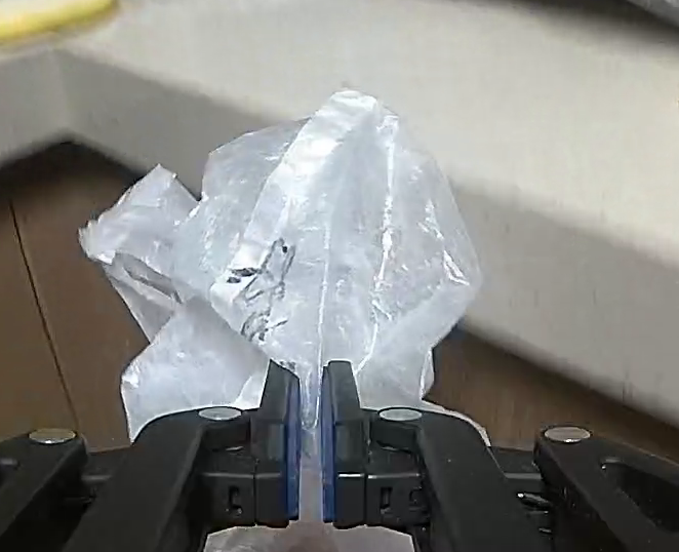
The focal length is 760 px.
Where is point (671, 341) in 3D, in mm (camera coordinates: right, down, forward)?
(92, 20, 198)

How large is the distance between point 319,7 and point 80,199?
6.88 inches

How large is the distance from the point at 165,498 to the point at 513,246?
16.5cm

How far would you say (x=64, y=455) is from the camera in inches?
3.20

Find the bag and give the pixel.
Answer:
(294, 262)

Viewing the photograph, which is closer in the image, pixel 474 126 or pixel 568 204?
pixel 568 204

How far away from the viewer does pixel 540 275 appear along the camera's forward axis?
221mm

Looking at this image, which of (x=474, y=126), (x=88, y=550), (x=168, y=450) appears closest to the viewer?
(x=88, y=550)

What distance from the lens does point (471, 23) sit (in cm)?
34.1

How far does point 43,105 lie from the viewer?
37.4cm

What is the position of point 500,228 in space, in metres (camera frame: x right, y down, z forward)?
(0.047, -0.013, 0.221)

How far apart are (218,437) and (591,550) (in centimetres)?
4.8

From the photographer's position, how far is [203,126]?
303 mm

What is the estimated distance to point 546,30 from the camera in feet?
1.087

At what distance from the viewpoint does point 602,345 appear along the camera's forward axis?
216 mm

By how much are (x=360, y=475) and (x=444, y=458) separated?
0.012m

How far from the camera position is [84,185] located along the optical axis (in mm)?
418

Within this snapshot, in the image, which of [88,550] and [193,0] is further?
[193,0]
